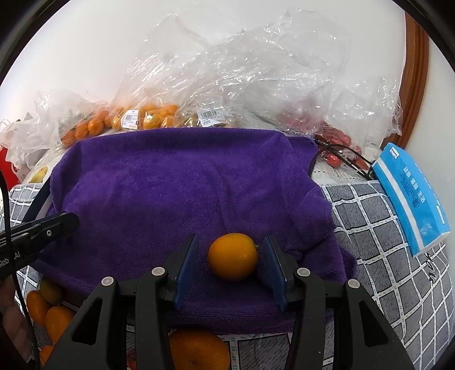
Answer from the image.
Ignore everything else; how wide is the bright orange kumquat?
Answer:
The bright orange kumquat: about 1.3 inches.
